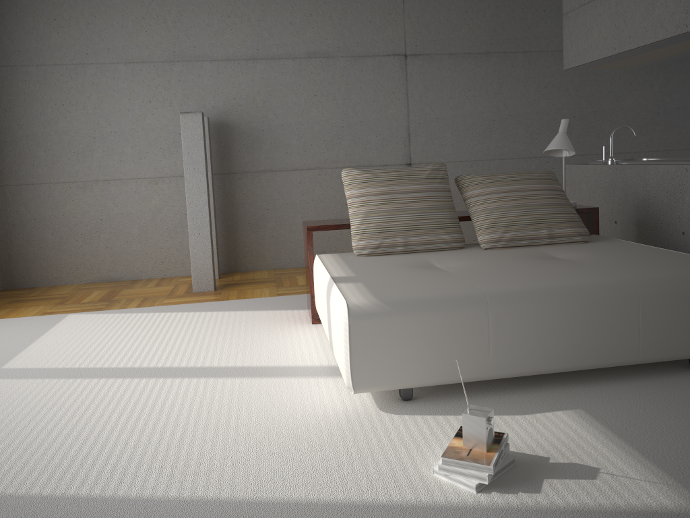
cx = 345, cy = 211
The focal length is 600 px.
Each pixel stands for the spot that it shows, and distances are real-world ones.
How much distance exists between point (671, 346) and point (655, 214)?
2089mm

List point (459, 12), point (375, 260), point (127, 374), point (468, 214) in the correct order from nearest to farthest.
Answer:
point (127, 374), point (375, 260), point (468, 214), point (459, 12)

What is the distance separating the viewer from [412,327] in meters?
2.76

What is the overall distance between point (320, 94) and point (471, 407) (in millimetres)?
4850

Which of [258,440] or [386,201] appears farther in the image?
[386,201]

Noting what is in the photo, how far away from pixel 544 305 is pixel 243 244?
14.0 ft

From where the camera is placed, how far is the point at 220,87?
6.42 metres

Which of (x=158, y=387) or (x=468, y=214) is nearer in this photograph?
(x=158, y=387)

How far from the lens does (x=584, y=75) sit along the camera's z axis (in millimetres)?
6995

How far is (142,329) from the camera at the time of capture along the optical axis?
4424 mm

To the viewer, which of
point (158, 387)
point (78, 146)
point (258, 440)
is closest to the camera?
point (258, 440)

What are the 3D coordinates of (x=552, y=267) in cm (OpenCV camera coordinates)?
(116, 31, 333)

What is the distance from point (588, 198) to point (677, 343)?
2937 millimetres

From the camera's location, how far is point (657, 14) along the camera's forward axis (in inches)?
180

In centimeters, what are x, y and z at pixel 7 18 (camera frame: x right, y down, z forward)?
(-344, -197, 608)

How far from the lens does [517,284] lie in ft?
9.69

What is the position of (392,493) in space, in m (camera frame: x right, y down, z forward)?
(0.17, 0.99, 2.10)

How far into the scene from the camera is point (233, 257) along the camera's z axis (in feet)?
21.6

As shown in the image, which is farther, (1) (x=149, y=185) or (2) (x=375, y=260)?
(1) (x=149, y=185)

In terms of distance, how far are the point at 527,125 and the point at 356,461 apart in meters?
5.43

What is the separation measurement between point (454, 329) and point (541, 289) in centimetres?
48

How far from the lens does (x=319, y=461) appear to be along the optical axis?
2.34m

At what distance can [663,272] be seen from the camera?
120 inches
